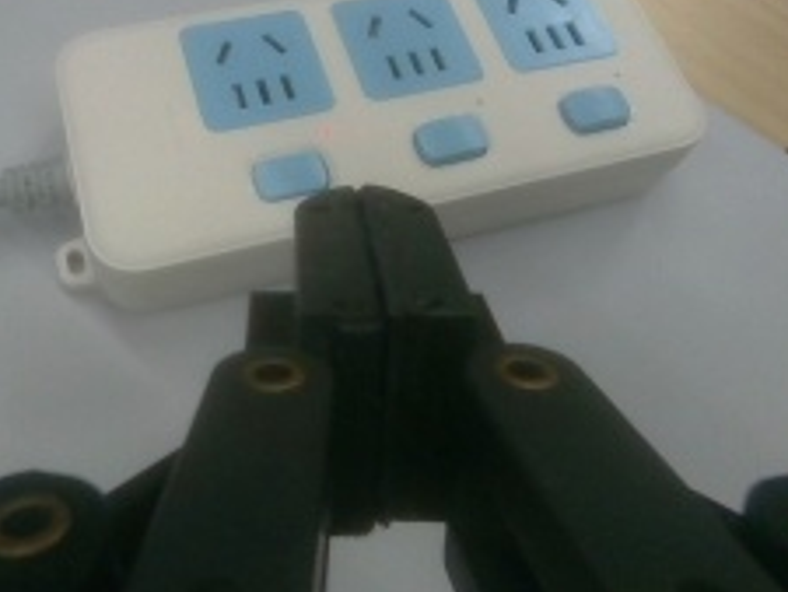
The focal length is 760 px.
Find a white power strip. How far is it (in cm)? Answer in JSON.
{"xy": [478, 89], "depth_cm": 20.2}
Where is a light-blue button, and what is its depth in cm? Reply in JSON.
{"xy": [453, 138], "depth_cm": 19.1}
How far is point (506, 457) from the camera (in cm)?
6.3
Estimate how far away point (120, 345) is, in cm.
19.2
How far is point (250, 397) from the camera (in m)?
0.07
